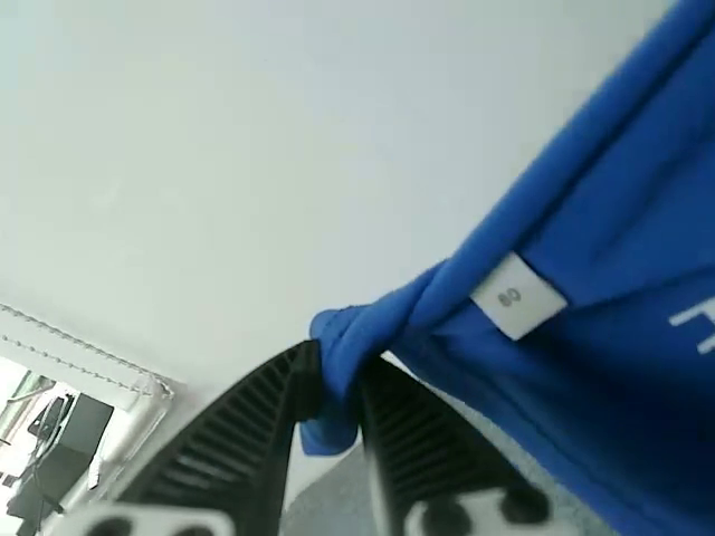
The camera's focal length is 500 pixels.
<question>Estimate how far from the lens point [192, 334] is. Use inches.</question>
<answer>around 23.4 inches</answer>
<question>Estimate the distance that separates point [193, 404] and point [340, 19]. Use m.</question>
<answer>around 0.479 metres</answer>
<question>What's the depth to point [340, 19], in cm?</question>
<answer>around 46.4 centimetres</answer>
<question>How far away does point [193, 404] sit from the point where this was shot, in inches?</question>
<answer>around 25.3 inches</answer>
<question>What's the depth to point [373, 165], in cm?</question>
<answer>around 52.3 centimetres</answer>
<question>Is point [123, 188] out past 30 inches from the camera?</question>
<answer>no</answer>
